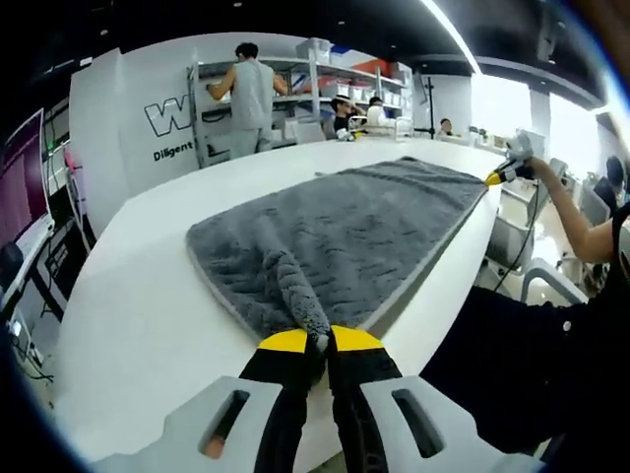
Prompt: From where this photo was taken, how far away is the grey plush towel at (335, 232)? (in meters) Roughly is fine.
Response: 0.24 meters.

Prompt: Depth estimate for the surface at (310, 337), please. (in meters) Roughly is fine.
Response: 0.10 meters.

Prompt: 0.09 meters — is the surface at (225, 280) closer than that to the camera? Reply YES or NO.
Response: NO.

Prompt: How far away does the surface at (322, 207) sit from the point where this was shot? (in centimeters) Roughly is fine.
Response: 31 centimeters.

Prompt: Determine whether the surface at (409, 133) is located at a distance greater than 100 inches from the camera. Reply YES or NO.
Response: NO.

